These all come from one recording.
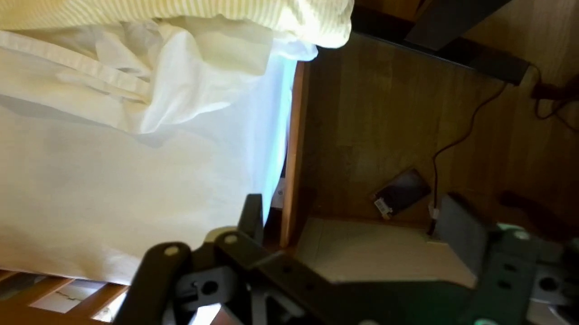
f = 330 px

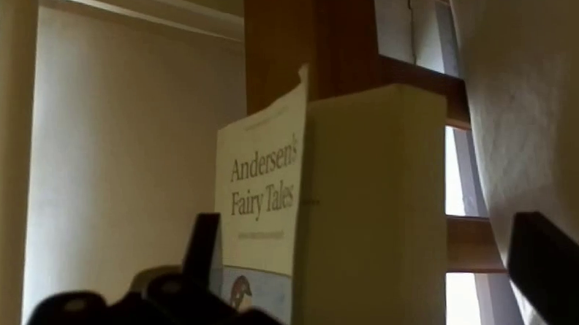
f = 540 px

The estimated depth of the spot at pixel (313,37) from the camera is 27 cm.
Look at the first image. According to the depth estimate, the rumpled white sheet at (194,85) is 40 cm from the camera.
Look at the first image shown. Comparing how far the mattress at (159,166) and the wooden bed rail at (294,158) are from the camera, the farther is the wooden bed rail.
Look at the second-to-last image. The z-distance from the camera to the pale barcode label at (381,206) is 121 cm.
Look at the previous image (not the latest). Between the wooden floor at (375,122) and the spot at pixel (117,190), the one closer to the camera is the spot at pixel (117,190).
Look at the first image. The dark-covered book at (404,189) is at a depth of 119 cm.
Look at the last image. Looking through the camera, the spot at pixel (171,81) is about 34 cm away.
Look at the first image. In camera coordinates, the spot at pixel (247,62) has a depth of 40 cm.
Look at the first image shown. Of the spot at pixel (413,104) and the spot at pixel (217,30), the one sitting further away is the spot at pixel (413,104).
